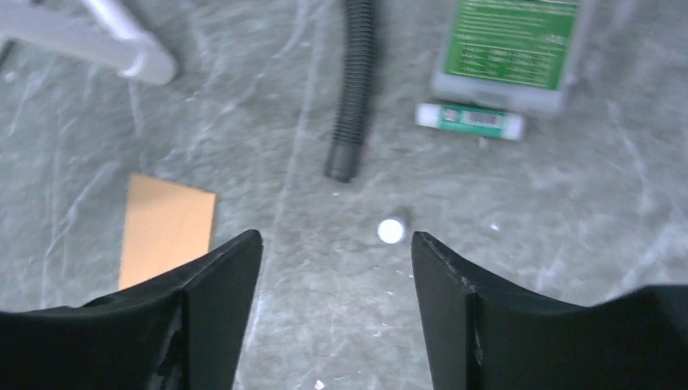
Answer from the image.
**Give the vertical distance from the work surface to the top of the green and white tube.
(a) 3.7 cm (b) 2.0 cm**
b

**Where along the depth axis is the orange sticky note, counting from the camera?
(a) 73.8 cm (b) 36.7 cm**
b

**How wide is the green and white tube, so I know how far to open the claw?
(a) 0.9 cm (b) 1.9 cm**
b

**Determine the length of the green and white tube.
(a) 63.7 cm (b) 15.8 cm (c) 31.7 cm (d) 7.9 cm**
d

